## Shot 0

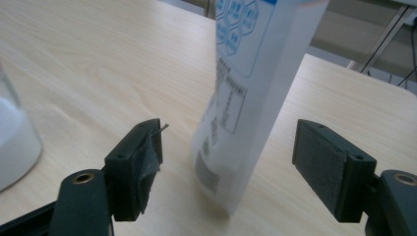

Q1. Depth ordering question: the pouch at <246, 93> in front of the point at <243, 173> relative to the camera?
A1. yes

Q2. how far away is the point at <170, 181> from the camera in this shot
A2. 18.2 cm

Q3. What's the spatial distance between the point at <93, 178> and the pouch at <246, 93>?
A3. 6.6 cm

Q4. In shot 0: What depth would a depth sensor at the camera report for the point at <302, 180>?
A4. 20.4 cm

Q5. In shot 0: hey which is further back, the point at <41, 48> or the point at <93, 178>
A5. the point at <41, 48>

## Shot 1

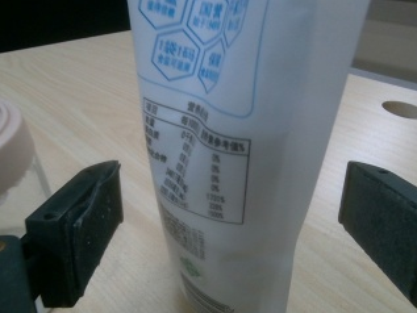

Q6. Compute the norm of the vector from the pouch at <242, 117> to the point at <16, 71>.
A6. 46.5 cm

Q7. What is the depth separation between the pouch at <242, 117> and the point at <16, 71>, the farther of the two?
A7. 34.7 cm

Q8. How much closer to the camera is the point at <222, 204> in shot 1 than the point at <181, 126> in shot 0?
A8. 15.9 cm

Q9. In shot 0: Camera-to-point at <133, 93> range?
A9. 26.8 cm

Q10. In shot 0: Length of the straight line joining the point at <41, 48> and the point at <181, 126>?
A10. 26.1 cm

